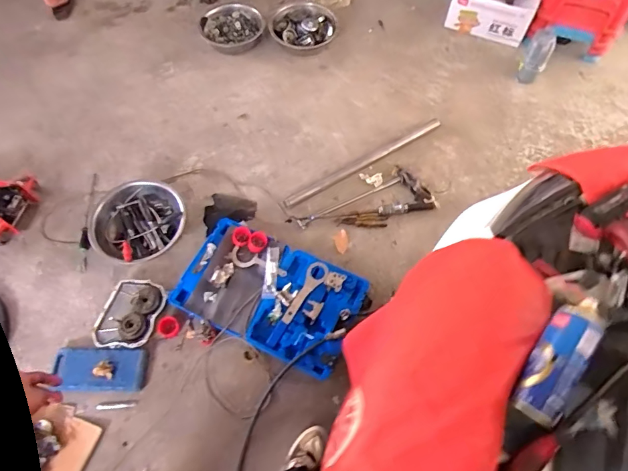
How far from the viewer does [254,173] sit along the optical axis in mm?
1852

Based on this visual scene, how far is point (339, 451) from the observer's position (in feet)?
2.039

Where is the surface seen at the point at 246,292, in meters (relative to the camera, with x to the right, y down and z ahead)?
(-0.253, 0.215, 1.536)

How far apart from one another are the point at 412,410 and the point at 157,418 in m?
1.122

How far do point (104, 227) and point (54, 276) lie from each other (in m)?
0.265

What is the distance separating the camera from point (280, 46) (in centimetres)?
216.4

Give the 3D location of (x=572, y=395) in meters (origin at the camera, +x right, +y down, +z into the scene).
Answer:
(0.366, 0.228, 0.580)

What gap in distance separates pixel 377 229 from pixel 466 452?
3.977 feet

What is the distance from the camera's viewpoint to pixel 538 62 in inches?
79.19

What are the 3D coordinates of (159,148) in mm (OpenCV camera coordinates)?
(-712, -403, 1885)

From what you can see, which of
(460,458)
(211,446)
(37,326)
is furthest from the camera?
(37,326)

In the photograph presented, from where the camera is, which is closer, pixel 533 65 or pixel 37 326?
pixel 37 326

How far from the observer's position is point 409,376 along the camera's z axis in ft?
2.111

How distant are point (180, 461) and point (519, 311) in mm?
1212

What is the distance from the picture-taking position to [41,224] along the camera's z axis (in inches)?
68.73

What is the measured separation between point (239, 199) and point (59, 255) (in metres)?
0.771

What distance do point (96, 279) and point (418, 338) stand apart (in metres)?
1.371

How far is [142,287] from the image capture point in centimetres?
155.0

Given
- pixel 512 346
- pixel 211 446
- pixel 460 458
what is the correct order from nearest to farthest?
pixel 460 458 → pixel 512 346 → pixel 211 446

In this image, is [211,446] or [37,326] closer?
[211,446]

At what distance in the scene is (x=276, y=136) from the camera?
1.915 meters

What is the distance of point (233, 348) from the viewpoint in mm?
1481

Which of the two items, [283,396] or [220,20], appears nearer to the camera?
[283,396]
